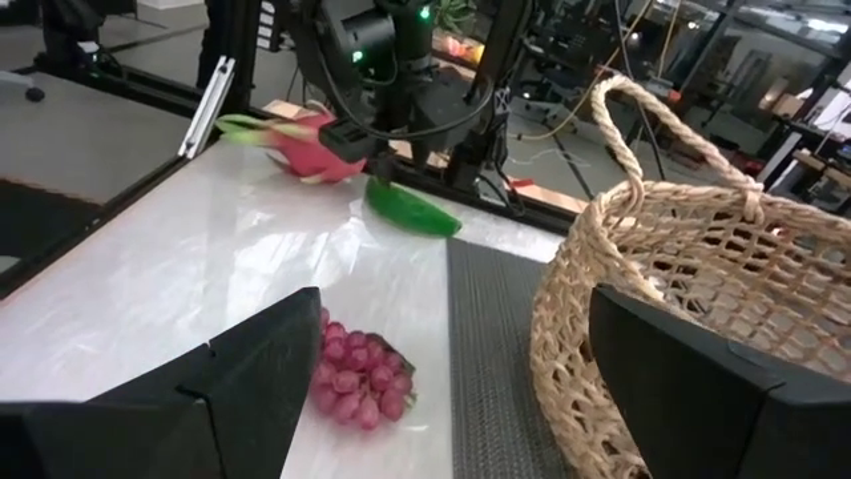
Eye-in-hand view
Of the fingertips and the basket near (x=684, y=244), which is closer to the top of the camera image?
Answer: the basket near (x=684, y=244)
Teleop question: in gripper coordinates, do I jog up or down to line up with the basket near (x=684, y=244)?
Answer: down
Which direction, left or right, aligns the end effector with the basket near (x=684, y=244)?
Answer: right
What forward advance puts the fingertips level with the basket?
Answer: 32.8 centimeters
